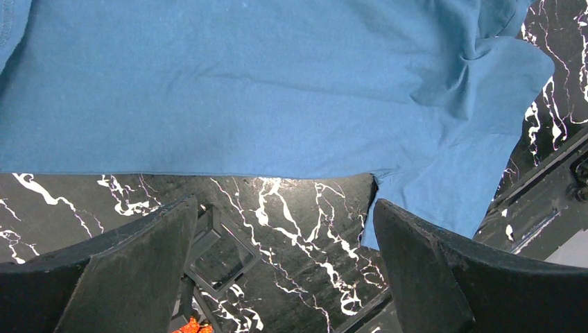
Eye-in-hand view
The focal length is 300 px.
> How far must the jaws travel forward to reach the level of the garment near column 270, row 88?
Close to 17.7cm.
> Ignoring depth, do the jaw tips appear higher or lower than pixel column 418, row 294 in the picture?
In the picture, the jaw tips appear higher than pixel column 418, row 294.
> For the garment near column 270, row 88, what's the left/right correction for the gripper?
Estimate: 1.6cm to the left.
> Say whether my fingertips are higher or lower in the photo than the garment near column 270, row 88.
In the photo, the fingertips appear lower than the garment near column 270, row 88.
